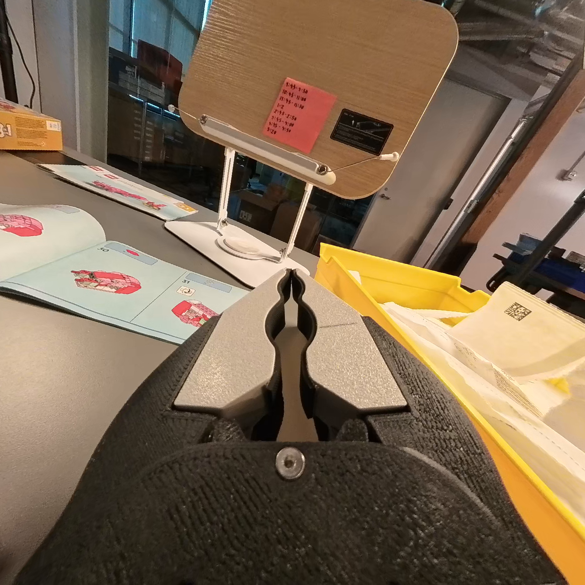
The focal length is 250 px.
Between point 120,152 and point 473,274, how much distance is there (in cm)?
548.4

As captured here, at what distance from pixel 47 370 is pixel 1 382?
1.9 cm

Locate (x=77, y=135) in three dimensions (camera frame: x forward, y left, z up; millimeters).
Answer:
(2635, 2311, 1683)

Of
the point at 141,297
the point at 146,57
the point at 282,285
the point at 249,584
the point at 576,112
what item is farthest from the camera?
the point at 576,112

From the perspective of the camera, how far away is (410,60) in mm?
298

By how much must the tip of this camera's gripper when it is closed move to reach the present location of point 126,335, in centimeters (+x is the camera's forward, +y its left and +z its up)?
(4.3, 13.2, -4.8)

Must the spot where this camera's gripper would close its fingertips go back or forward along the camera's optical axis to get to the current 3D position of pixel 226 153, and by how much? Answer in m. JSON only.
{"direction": "forward", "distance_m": 0.237}

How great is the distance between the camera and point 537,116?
2032mm

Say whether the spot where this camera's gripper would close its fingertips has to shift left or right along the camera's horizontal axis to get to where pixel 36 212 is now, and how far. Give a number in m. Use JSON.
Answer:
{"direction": "left", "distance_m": 0.252}

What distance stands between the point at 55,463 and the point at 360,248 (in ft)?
13.567

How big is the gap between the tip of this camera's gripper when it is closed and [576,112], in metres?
5.366

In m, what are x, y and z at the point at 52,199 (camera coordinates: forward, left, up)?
(0.342, 0.334, 0.130)

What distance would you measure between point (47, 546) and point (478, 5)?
388.3 centimetres

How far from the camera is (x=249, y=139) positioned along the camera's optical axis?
1.089 feet

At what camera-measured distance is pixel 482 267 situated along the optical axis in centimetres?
400.0

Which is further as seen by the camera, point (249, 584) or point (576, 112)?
point (576, 112)

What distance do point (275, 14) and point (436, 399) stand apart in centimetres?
49.0

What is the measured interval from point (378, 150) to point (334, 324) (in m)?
0.307

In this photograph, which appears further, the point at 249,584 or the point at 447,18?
the point at 447,18

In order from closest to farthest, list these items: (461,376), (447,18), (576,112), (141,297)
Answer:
(461,376), (141,297), (447,18), (576,112)

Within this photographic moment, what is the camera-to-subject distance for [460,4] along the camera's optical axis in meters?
2.110

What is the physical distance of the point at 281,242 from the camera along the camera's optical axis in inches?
22.24

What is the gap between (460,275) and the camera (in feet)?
13.379

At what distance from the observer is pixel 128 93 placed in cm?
292.0

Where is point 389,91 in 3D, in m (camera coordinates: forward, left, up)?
(0.306, -0.120, 0.250)

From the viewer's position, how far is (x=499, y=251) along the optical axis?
3.908 meters

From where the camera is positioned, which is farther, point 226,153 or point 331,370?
point 226,153
